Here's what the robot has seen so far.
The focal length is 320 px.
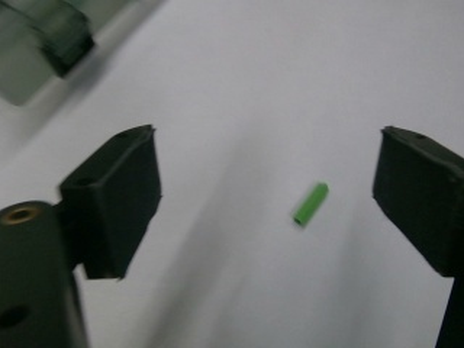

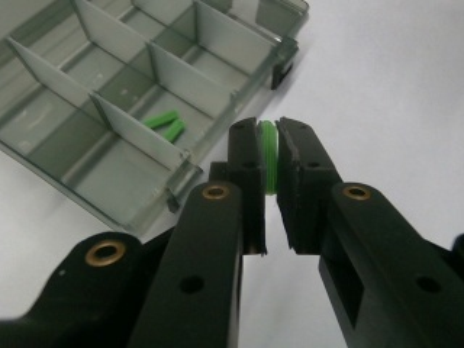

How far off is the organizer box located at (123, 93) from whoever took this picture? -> 0.201 meters
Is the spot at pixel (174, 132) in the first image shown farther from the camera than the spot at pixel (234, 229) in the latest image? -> yes
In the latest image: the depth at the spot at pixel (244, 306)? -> 0.182 meters
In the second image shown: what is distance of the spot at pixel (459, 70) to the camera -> 0.273 meters
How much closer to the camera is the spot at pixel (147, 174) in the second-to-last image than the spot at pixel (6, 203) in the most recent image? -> 0.093 meters
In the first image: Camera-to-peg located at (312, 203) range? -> 0.155 meters
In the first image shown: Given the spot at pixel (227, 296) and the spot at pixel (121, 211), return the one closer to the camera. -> the spot at pixel (121, 211)
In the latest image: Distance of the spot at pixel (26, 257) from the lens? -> 0.182 meters
